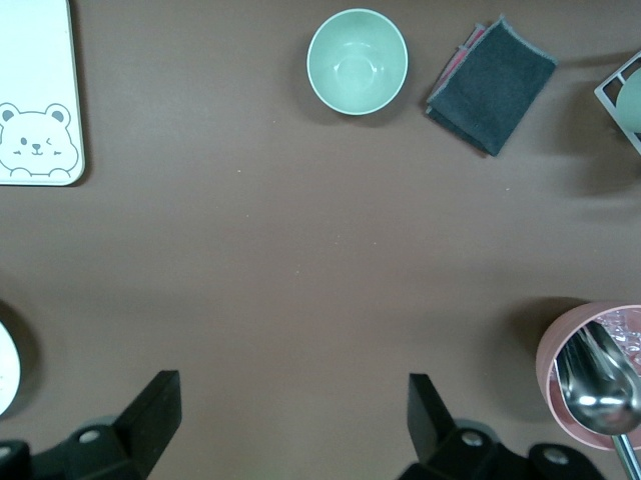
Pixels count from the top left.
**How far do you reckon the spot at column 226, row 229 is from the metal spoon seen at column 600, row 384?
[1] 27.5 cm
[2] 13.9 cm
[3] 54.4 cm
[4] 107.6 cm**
3

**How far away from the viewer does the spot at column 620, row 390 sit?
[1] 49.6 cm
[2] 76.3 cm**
1

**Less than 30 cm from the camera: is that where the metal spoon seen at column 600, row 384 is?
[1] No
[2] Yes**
1

